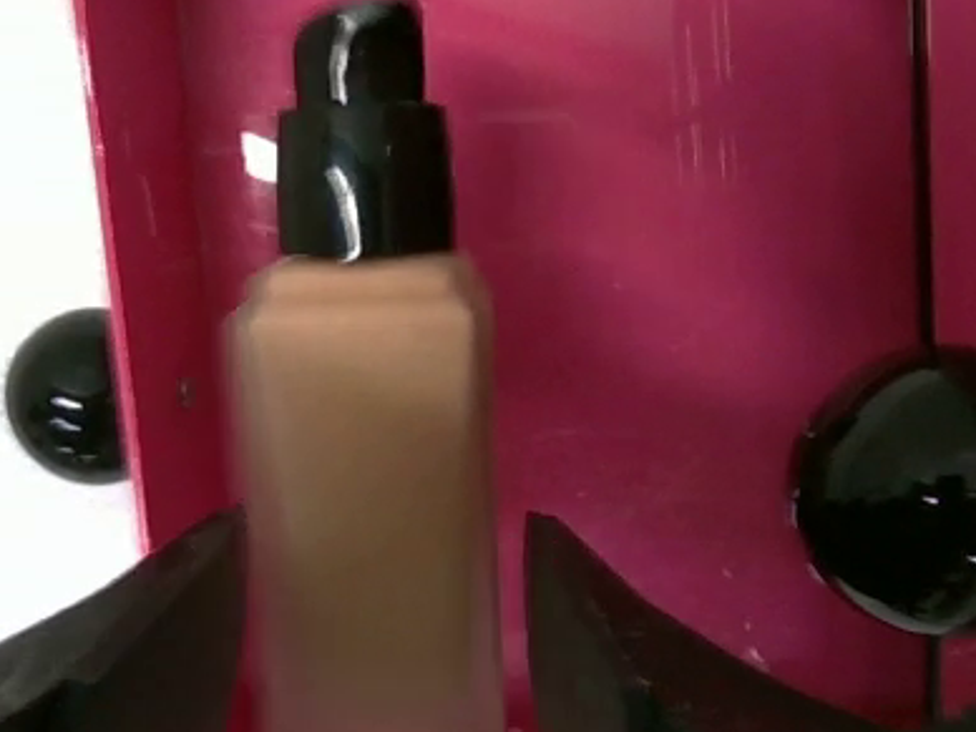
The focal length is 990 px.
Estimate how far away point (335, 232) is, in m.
0.13
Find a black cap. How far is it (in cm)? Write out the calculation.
Pixel: (366, 172)
Edges: (354, 2), (368, 258)
Span in the image = sqrt((368 - 354)**2 + (258 - 2)**2) = 256 px
Real span ~ 3.4 cm
Distance from the camera = focal length * real span / span in the image = 990 * 3.4 / 256 = 13.1 cm
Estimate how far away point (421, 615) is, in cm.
13.4
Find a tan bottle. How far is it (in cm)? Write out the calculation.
Pixel: (360, 340)
Edges: (238, 406), (490, 398)
Span in the image = sqrt((490 - 238)**2 + (406 - 398)**2) = 252 px
Real span ~ 3.3 cm
Distance from the camera = focal length * real span / span in the image = 990 * 3.3 / 252 = 13.0 cm
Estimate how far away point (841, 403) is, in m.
0.11
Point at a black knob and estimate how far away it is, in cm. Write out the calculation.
Pixel: (954, 479)
Edges: (942, 350), (968, 633)
Span in the image = sqrt((968 - 942)**2 + (633 - 350)**2) = 284 px
Real span ~ 2.9 cm
Distance from the camera = focal length * real span / span in the image = 990 * 2.9 / 284 = 10.1 cm
